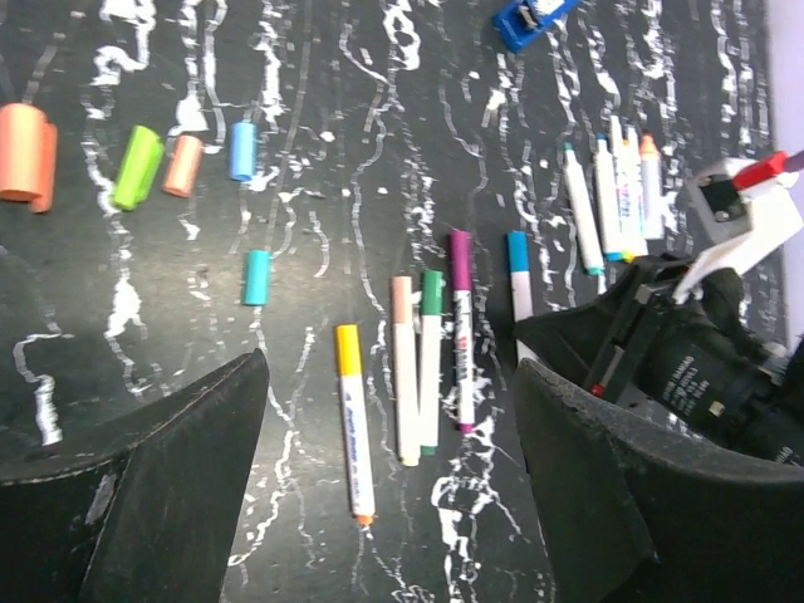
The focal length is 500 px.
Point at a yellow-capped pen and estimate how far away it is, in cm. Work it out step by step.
Pixel: (354, 422)
Edges: (345, 324), (364, 526)
Apparent size = √((364 − 345)² + (526 − 324)²) = 203 px
Physical size ≈ 12.5 cm
Distance = focal length × physical size / apparent size = 500 × 12.5 / 203 = 30.8 cm
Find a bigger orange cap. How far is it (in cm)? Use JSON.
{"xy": [23, 152], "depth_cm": 21.2}
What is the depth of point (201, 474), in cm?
10.1
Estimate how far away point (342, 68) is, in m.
0.313
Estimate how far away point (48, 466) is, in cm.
6.5
